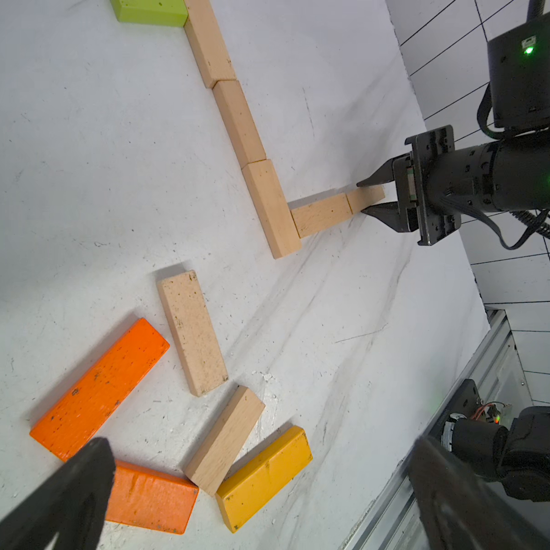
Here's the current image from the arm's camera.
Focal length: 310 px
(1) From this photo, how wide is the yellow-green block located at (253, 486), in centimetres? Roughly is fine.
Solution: 3 cm, roughly.
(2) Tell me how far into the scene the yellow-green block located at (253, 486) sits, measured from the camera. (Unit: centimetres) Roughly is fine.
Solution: Estimated at 25 cm.
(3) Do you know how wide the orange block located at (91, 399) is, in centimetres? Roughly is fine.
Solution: 3 cm or so.
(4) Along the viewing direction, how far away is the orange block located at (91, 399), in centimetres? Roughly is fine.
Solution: It's about 20 cm away.
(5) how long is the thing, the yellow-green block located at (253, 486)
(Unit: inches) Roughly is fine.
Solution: It measures roughly 4 in.
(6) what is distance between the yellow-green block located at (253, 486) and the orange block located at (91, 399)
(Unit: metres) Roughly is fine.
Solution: 0.14 m or so.
